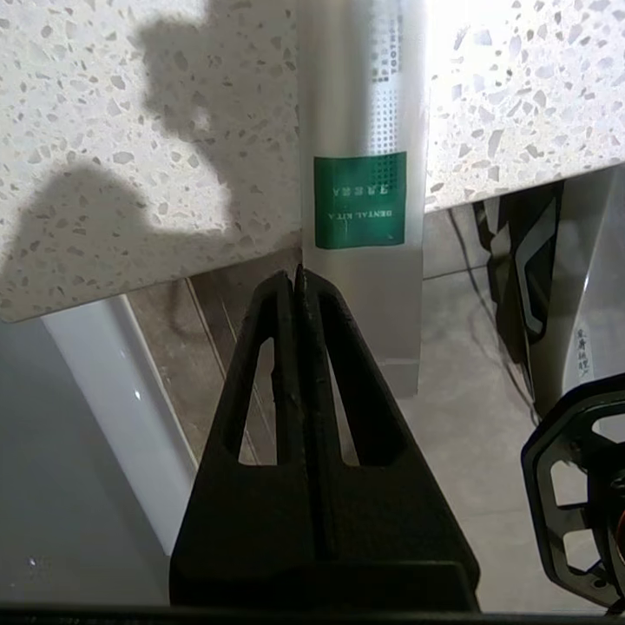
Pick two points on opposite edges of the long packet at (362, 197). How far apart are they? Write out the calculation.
Real span ≈ 3.7 cm
Edges: (302, 198), (424, 197)
Span in pixels = sqrt((424 - 302)^2 + (198 - 197)^2) = 122 px
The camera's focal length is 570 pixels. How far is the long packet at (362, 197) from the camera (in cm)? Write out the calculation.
Depth = focal length * real span / span in pixels = 570 * 3.7 / 122 = 17.3 cm
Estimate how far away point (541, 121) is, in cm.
16.4
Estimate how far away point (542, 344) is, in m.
0.866
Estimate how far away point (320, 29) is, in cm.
15.5
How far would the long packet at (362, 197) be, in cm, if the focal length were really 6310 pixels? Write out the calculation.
Depth = focal length * real span / span in pixels = 6310 * 3.7 / 122 = 191.4 cm
